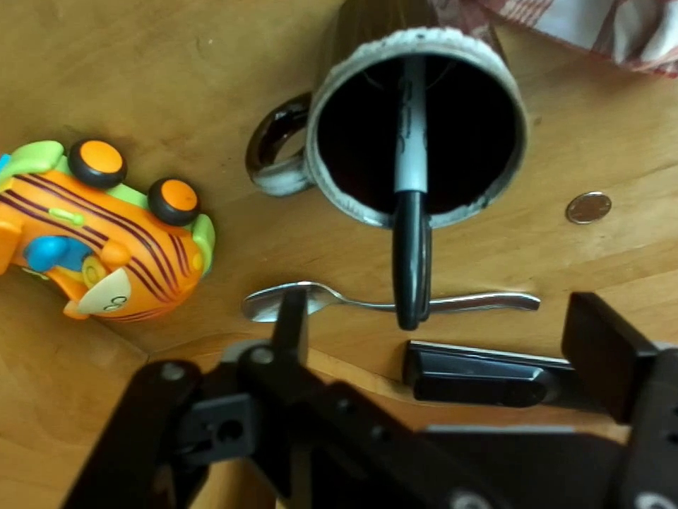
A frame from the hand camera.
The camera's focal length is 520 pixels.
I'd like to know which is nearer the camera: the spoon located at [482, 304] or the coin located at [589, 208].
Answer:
coin
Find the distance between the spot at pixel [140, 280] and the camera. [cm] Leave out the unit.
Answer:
27.8
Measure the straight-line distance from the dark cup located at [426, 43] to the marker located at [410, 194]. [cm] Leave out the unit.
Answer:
5.6
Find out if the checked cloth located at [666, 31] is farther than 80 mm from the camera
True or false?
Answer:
true
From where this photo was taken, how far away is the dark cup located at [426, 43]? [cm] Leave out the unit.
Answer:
14.9
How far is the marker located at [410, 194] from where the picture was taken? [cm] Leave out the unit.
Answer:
18.9
